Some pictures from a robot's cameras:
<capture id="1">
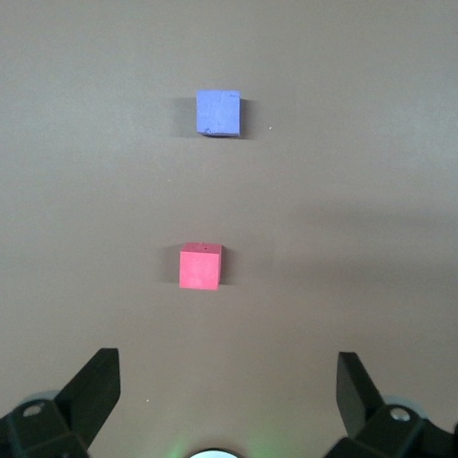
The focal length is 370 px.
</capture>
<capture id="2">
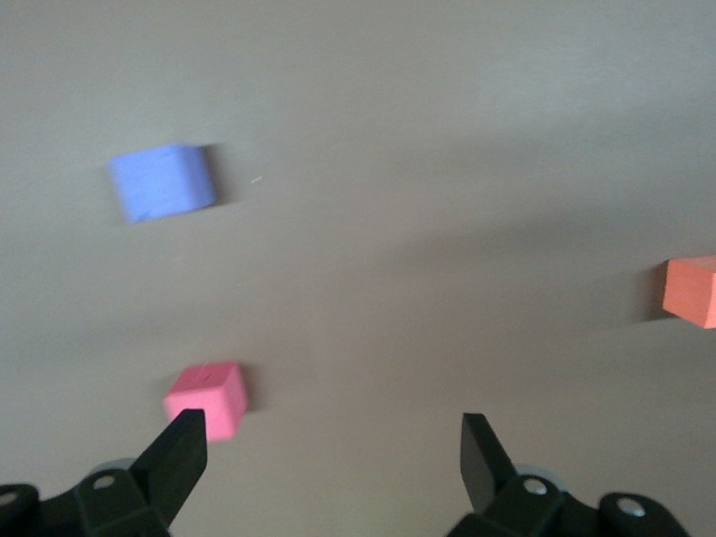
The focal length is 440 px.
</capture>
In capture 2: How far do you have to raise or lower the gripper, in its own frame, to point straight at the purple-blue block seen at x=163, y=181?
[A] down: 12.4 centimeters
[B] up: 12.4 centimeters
[B]
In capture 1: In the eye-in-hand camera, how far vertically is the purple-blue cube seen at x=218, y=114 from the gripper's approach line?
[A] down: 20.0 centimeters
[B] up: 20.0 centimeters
[B]
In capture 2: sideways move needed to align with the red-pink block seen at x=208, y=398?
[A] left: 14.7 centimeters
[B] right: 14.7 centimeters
[A]
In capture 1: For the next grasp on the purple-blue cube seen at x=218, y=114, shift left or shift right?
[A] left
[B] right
[A]
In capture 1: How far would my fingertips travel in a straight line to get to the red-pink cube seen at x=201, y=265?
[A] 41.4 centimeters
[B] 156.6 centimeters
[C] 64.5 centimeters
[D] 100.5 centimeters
[A]
